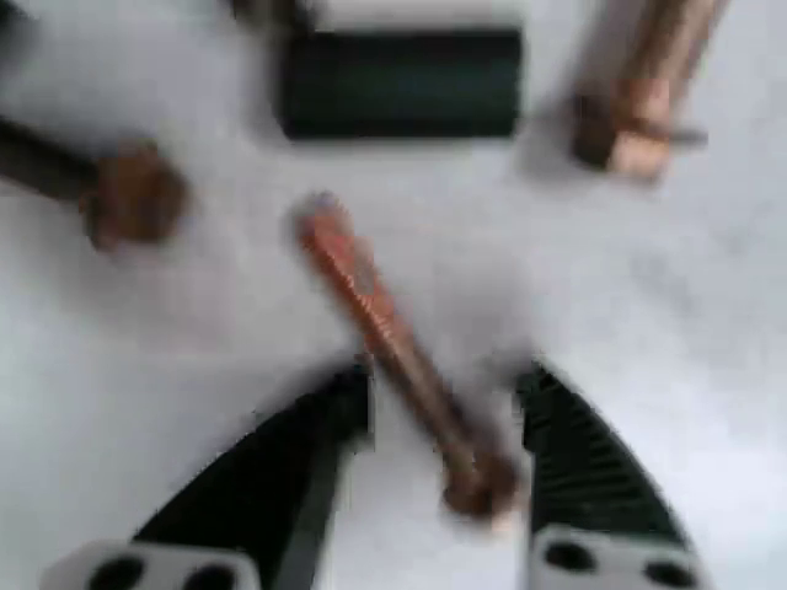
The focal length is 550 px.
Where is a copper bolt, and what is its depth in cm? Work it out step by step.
Location: (391, 338)
Edges: (313, 197), (498, 514)
Apparent size = √((498 - 313)² + (514 - 197)²) = 367 px
Real size ≈ 8.1 cm
Distance from the camera = focal length · real size / apparent size = 550 · 8.1 / 367 = 12.1 cm
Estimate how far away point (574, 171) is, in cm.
9.9
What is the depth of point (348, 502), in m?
0.144
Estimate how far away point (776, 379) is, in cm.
11.5
